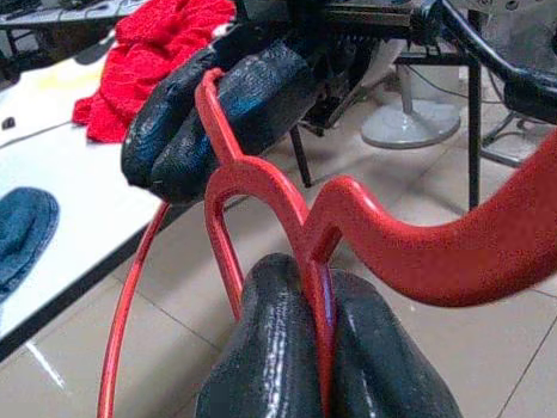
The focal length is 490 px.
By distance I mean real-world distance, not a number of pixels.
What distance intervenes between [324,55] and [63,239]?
330 mm

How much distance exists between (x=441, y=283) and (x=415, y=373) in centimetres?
1.5

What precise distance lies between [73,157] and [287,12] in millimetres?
465

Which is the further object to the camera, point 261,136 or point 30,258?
point 30,258

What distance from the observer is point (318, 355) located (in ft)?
0.221

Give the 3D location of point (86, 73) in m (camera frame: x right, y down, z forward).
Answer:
(-0.324, -0.229, 0.820)

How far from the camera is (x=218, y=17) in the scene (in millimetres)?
753

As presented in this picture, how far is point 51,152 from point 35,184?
82 millimetres

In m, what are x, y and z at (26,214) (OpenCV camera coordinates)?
(-0.229, 0.005, 0.436)

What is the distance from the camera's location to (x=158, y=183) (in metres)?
0.144

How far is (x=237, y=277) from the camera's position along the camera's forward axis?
0.106 metres

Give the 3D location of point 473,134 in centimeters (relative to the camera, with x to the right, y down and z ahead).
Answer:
(48.1, -18.3, 119.5)

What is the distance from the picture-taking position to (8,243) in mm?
396

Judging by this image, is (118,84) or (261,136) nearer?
(261,136)

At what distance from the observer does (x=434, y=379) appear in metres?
0.063

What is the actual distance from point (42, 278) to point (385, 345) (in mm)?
371

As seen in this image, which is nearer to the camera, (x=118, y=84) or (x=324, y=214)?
(x=324, y=214)

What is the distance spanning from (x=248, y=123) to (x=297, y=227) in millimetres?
75

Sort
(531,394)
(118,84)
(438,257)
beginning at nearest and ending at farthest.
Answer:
(438,257) < (118,84) < (531,394)

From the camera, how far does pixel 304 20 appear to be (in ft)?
0.549

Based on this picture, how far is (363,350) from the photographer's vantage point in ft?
0.211

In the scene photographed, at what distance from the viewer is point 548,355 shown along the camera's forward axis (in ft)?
3.150

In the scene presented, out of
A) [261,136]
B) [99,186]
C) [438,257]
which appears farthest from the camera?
[99,186]
